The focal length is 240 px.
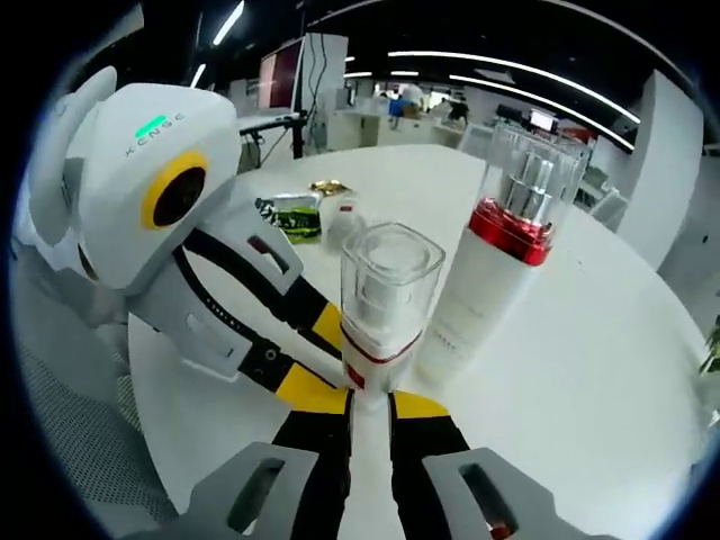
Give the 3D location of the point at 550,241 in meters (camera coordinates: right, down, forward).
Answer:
(0.071, -0.016, 0.075)

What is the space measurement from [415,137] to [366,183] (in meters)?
2.389

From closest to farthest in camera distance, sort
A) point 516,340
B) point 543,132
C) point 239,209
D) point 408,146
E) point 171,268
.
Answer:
point 171,268
point 239,209
point 516,340
point 408,146
point 543,132

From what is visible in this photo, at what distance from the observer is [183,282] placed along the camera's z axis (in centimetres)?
8.2

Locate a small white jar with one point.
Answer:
[343,219]

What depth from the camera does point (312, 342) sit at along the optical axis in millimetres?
135

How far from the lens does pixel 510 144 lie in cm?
7.3

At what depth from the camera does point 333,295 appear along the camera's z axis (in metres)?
0.222

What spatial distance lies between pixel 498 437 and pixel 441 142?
2.796 m

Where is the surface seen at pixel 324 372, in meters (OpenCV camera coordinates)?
(-0.037, 0.068, 0.164)

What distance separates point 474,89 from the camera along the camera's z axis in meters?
3.658

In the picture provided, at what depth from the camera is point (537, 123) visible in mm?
3230

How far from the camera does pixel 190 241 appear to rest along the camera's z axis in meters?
0.089

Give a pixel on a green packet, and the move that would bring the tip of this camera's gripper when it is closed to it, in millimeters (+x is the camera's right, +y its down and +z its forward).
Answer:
(295, 216), offset (-125, -148, 195)

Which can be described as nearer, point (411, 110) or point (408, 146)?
point (408, 146)

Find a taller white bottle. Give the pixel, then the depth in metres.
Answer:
(495,264), 0.088 metres

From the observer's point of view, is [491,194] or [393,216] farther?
[393,216]

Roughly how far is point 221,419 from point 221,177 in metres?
0.156

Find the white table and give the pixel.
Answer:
(585, 371)

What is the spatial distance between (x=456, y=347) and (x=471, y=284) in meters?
0.044

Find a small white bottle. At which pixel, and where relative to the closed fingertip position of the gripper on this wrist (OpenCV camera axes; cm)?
(377, 309), offset (-1.0, -4.6, -5.2)

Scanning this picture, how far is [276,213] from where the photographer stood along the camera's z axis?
1.074ft
